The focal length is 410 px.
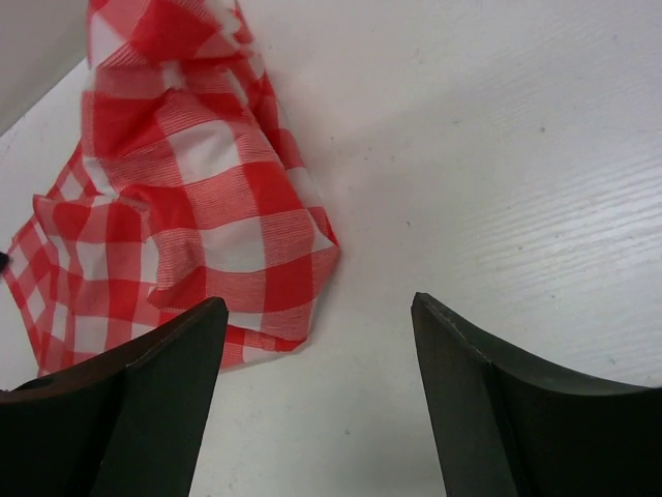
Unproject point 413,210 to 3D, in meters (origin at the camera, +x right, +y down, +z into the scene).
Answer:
(0.046, -0.024, 0.237)

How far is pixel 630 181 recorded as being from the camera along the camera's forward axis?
0.621ft

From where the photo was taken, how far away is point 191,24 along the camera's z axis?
184mm

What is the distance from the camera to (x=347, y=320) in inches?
9.77

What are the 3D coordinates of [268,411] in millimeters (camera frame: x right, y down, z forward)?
(-42, 105, 267)

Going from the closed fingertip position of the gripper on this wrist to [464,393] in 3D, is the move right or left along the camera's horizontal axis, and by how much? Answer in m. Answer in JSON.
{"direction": "right", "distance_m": 0.035}

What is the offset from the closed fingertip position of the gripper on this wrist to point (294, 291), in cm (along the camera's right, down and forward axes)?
(-1.6, 0.3, 8.0)

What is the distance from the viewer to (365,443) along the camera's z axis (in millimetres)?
231

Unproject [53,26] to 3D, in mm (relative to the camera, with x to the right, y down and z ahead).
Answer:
(-325, -262, 470)

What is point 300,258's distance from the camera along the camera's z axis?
8.78 inches

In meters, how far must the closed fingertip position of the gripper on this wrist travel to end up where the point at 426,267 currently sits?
0.10

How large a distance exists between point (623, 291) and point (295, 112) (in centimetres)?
22.8

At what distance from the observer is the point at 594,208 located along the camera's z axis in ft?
0.63

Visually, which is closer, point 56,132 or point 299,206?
point 299,206

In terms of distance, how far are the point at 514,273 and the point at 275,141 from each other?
0.17 metres

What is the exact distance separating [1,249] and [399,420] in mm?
568

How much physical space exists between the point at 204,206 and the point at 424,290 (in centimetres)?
12.4

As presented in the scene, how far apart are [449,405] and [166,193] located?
16.5 centimetres

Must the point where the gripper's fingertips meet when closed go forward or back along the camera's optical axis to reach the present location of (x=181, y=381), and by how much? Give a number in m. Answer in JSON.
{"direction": "back", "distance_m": 0.042}

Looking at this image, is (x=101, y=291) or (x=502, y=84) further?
(x=101, y=291)

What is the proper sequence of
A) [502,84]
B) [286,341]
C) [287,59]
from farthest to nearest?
[287,59]
[286,341]
[502,84]

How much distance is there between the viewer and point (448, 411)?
0.11 metres

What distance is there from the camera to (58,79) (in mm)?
537

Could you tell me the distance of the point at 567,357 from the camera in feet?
0.62

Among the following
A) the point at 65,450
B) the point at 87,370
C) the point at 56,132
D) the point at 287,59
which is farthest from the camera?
the point at 56,132

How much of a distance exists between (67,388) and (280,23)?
321 millimetres

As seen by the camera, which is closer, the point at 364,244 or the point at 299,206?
the point at 299,206
